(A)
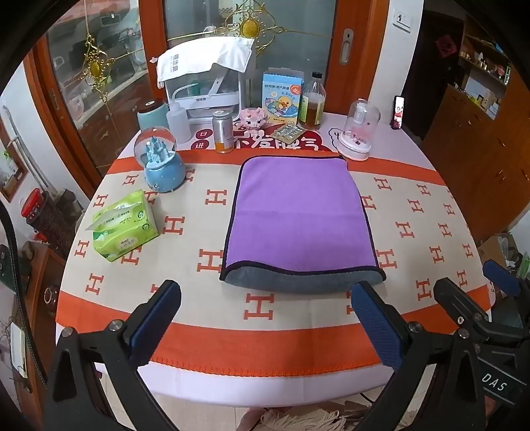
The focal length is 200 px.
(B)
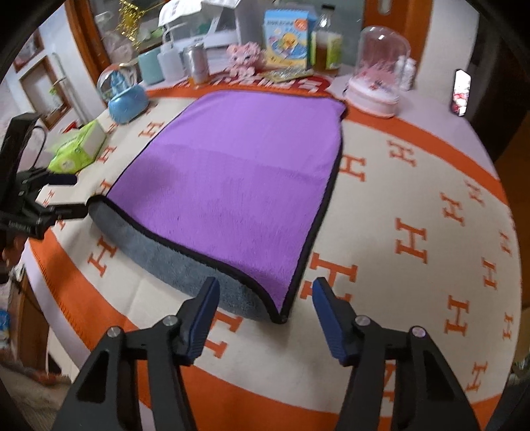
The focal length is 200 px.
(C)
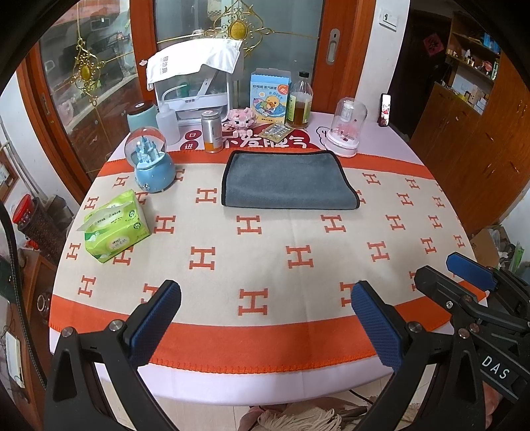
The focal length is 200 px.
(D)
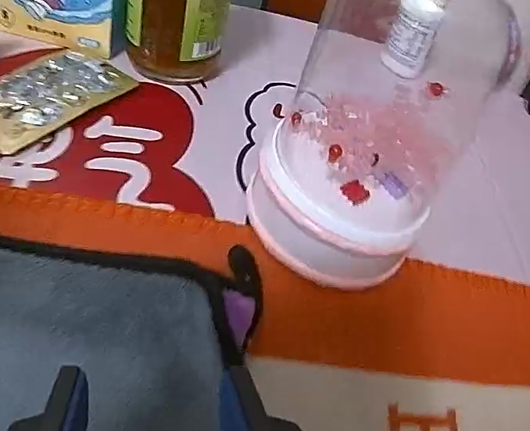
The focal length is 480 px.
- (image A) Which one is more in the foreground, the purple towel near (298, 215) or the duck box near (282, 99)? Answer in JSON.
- {"answer": "purple towel"}
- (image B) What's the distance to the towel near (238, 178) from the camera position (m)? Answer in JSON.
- {"answer_m": 0.228}
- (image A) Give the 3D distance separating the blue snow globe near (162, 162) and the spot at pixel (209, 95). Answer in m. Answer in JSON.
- {"answer_m": 0.302}
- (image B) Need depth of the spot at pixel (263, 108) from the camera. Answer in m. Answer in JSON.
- {"answer_m": 0.292}
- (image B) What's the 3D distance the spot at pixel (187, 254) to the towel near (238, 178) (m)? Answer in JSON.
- {"answer_m": 0.103}
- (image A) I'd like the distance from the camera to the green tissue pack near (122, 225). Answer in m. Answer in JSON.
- {"answer_m": 0.318}
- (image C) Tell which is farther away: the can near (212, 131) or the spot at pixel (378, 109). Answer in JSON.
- {"answer": "spot at pixel (378, 109)"}
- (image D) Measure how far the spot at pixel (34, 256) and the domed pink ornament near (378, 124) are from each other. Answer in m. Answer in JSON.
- {"answer_m": 0.176}
